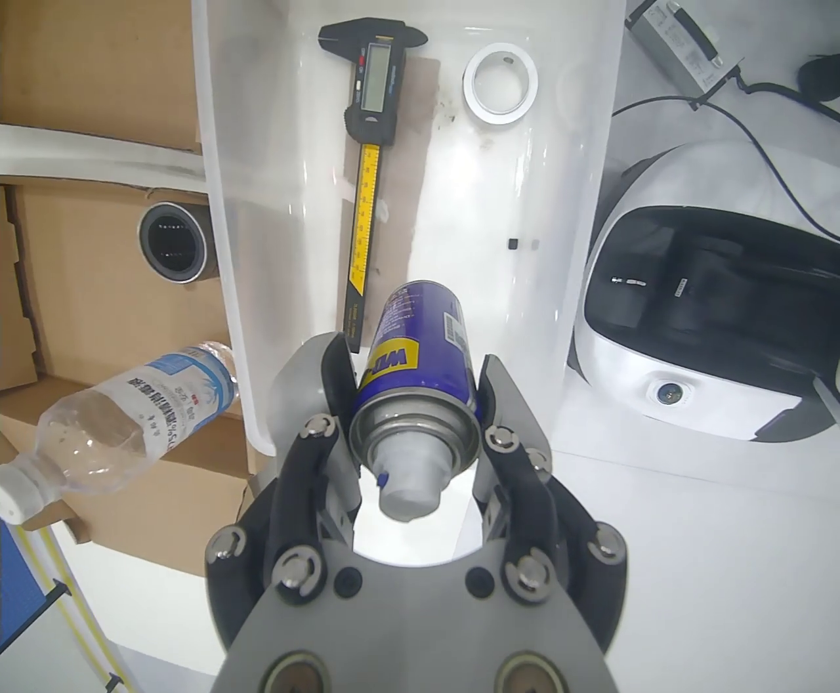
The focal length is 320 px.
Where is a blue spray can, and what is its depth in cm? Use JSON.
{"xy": [421, 340], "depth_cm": 12.2}
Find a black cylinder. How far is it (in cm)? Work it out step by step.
Pixel: (175, 243)
Edges: (169, 201), (184, 283)
Apparent span = √((184 - 169)² + (283 - 201)²) = 83 px
Real span ≈ 5.1 cm
Depth = focal length × real span / apparent span = 320 × 5.1 / 83 = 19.7 cm
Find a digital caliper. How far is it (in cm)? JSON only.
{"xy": [369, 163], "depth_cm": 22.4}
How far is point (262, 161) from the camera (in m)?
0.195
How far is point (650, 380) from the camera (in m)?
0.649
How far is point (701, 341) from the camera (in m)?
0.662
